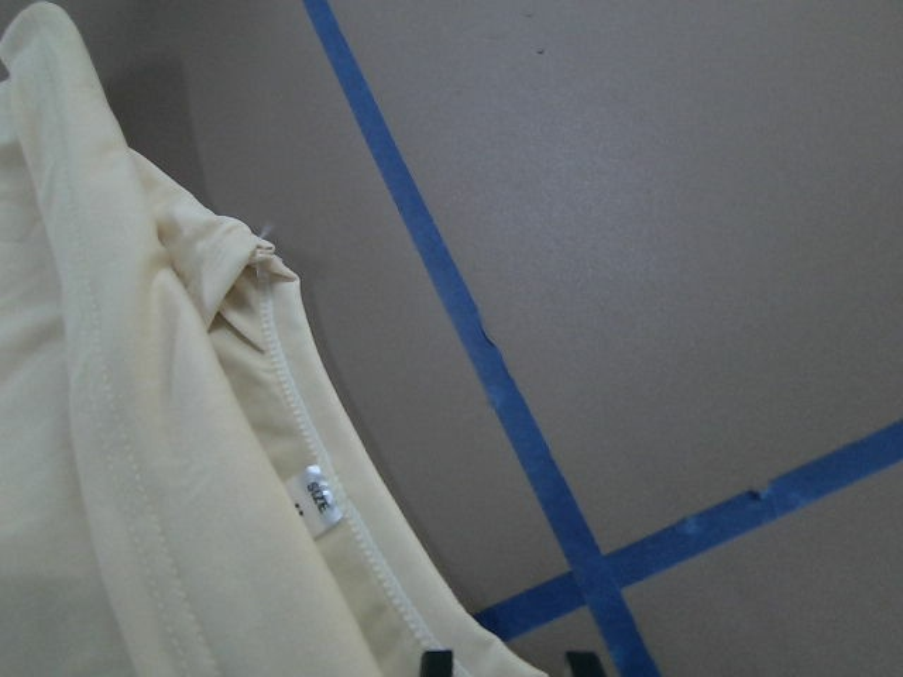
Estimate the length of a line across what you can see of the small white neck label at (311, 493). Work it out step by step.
Physical span: about 2.0 cm
Edge pixels: (300, 474), (330, 528)
Apparent span = sqrt((330 - 300)^2 + (528 - 474)^2) = 62 px
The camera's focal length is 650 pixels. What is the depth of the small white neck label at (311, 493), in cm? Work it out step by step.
Depth = focal length * physical span / apparent span = 650 * 2.0 / 62 = 21.0 cm
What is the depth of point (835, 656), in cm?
16.9
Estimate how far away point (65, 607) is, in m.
0.201
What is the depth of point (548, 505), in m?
0.195
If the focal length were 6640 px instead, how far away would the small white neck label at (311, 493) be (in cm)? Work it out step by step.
Depth = focal length * physical span / apparent span = 6640 * 2.0 / 62 = 214.2 cm
